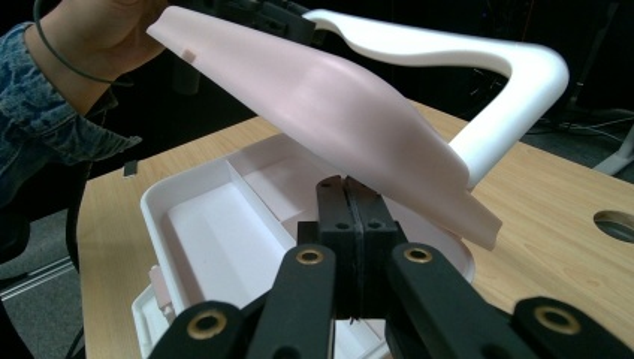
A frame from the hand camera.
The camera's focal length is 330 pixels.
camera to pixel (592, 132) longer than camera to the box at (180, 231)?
yes
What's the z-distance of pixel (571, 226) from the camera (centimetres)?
Maybe 35.7 centimetres.
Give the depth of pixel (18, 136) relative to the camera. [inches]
Somewhere near 10.1 inches.
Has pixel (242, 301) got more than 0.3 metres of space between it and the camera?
no
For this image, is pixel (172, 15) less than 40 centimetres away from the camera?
yes
